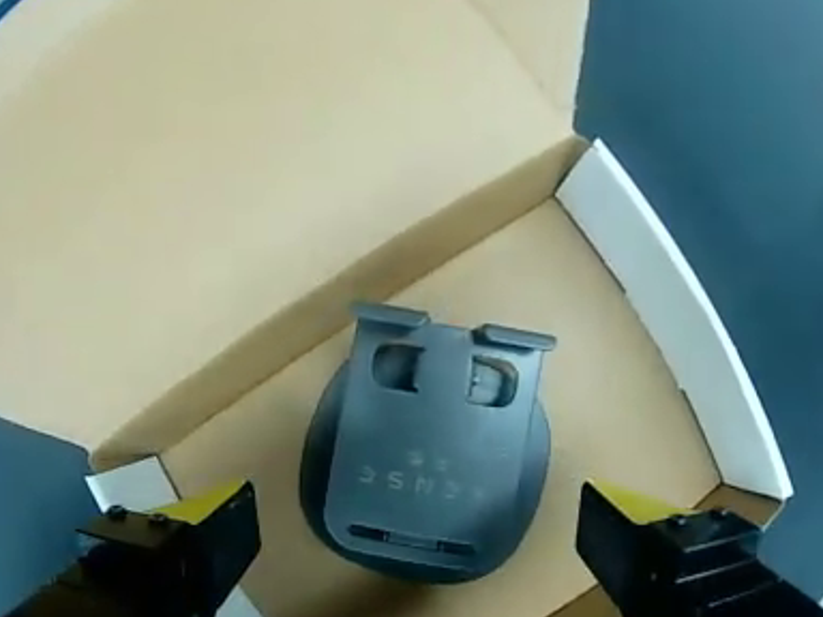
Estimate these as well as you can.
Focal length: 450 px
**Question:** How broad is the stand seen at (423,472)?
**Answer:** 3.5 in.

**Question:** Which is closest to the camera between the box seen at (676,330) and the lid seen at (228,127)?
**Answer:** The lid.

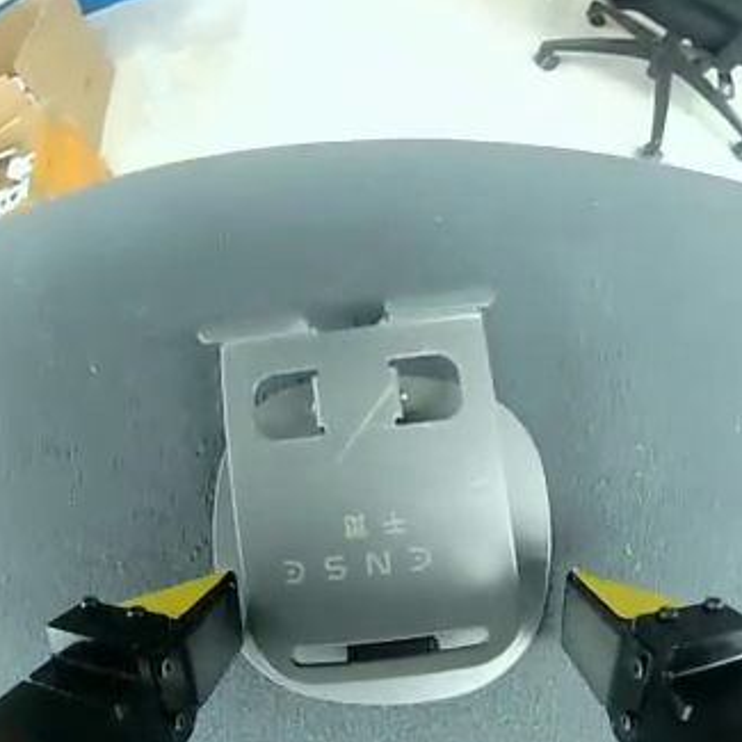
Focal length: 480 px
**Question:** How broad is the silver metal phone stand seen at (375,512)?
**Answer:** 3.4 in.

